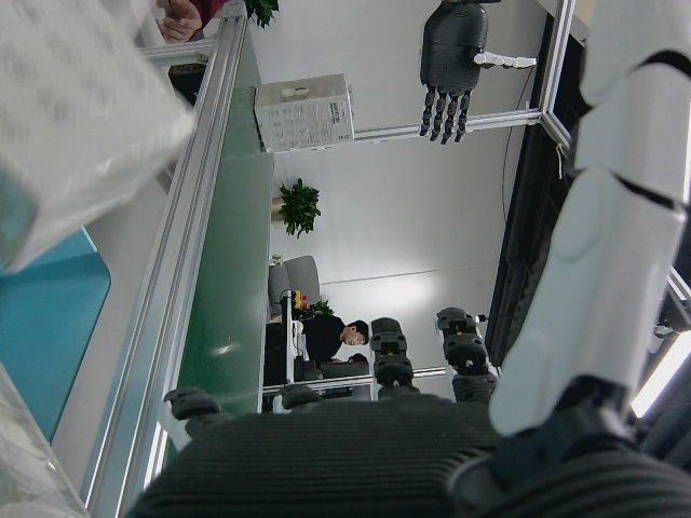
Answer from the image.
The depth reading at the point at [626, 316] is 92 millimetres.
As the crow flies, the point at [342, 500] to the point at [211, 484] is 26 millimetres.
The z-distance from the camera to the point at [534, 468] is 92 millimetres.
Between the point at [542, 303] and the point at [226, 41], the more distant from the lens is the point at [226, 41].
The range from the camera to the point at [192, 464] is 101 millimetres.
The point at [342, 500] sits 98 millimetres from the camera.
